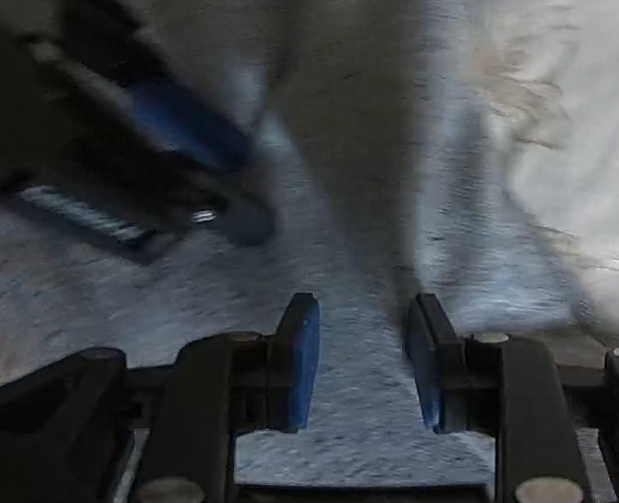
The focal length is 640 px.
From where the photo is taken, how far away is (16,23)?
14.9 centimetres

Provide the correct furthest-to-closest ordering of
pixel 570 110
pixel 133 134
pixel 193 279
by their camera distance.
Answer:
pixel 193 279, pixel 570 110, pixel 133 134

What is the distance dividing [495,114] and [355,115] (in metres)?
0.046

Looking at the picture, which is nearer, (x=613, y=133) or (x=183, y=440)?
(x=183, y=440)

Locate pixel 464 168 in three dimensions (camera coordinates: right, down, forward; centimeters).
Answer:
(4.8, -2.5, 19.4)

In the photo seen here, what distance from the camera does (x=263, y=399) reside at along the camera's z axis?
0.100 metres

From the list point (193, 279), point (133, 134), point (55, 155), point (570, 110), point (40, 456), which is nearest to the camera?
point (40, 456)

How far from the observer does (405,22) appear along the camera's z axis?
8.28 inches

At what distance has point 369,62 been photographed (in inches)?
8.35

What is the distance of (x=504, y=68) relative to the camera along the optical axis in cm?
19.9

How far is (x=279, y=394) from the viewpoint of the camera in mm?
100

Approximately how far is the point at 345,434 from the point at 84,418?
0.105 metres

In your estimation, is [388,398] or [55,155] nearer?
[55,155]

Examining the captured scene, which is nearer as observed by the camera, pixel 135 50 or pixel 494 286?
pixel 494 286

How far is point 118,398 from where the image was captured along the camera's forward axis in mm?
88

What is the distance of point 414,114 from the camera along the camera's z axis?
201mm

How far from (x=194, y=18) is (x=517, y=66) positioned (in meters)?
0.128

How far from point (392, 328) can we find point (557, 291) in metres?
0.049

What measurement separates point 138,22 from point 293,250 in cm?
9.5

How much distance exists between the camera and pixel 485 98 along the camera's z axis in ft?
0.652

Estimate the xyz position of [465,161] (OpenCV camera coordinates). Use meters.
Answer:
(0.048, -0.027, 0.194)

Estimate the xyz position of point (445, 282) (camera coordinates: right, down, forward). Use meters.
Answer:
(0.039, 0.009, 0.186)

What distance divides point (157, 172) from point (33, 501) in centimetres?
12.0
